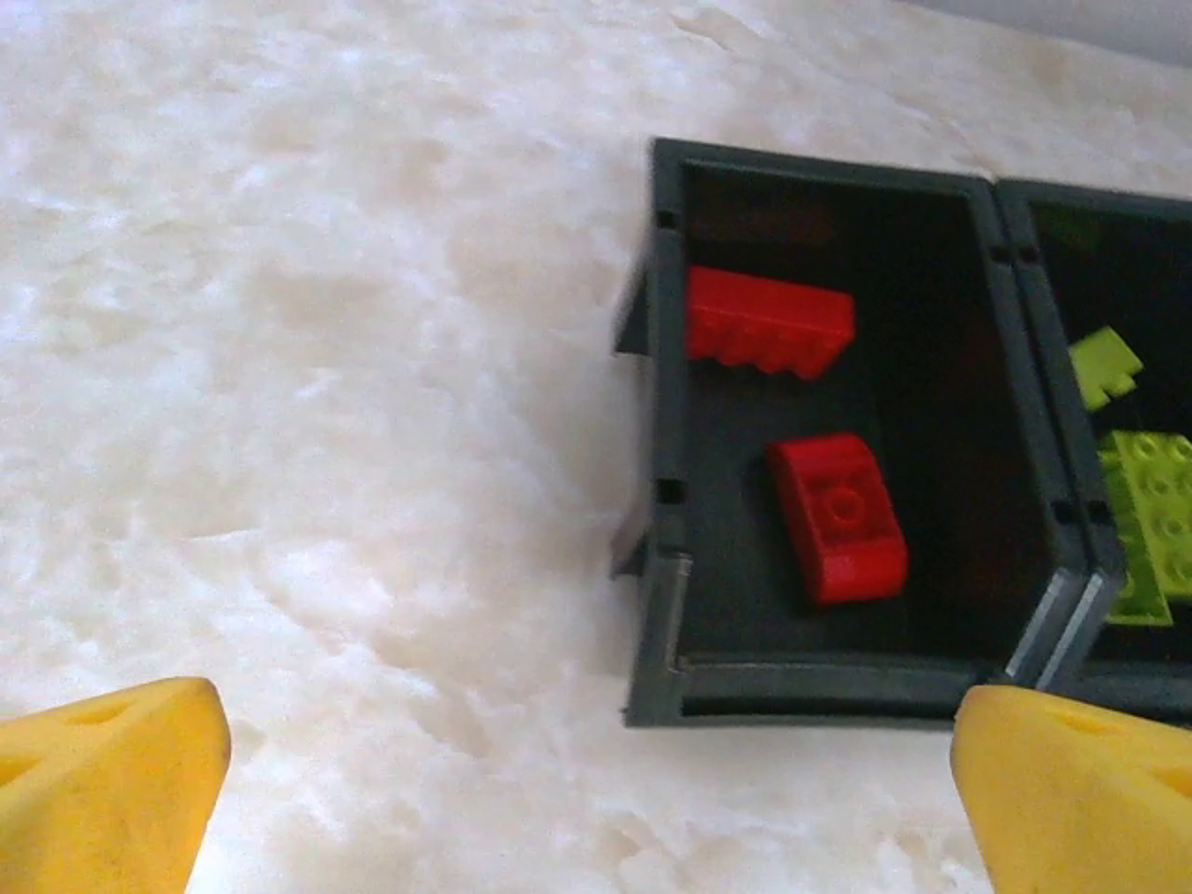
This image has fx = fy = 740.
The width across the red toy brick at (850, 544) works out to 36 millimetres.
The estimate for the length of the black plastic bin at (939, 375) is 180 millimetres.
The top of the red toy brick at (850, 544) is 26 millimetres above the table.
